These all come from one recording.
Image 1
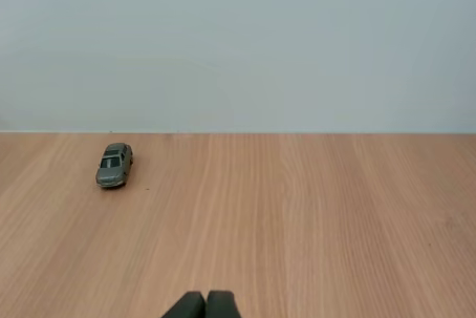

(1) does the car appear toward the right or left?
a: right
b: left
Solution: b: left
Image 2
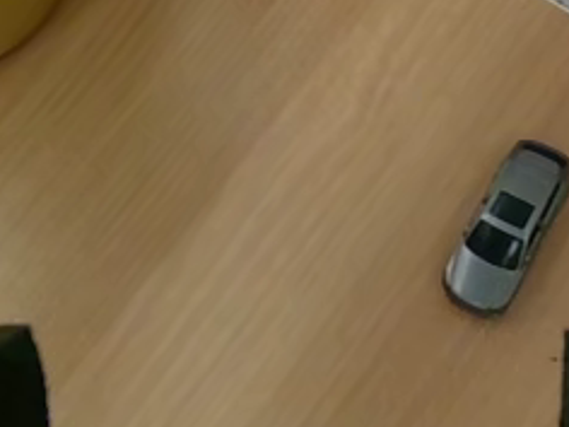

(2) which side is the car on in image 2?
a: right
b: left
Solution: a: right
